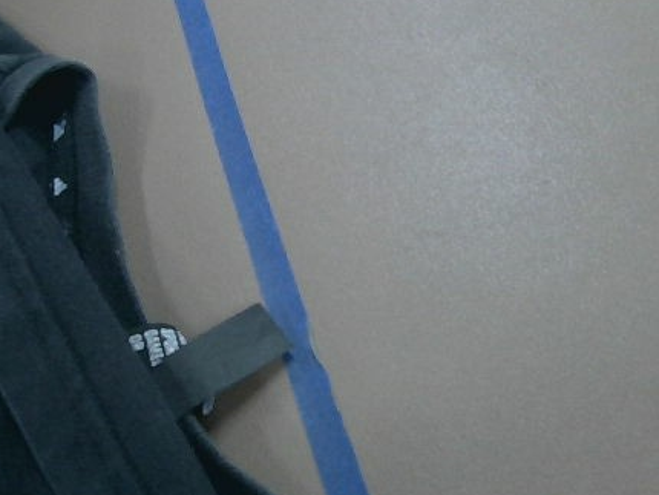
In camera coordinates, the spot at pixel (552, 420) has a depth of 7 inches.
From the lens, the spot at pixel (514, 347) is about 7 inches away.
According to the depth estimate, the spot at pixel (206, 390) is 7 inches from the camera.
